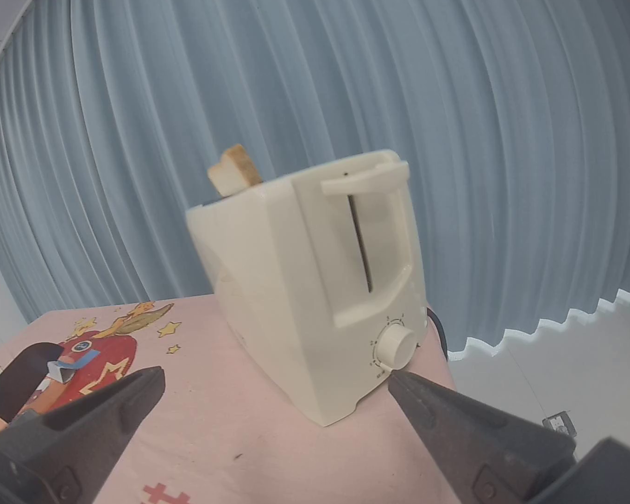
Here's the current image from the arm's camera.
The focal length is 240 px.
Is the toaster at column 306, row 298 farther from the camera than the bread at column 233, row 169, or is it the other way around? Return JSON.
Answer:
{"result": "bread"}
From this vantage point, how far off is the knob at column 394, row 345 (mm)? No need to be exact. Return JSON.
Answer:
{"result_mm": 144}
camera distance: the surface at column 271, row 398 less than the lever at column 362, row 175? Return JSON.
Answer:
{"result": false}
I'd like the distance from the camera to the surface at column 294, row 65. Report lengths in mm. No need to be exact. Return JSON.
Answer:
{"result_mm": 636}
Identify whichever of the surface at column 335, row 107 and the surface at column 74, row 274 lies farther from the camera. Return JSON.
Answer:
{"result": "surface at column 74, row 274"}
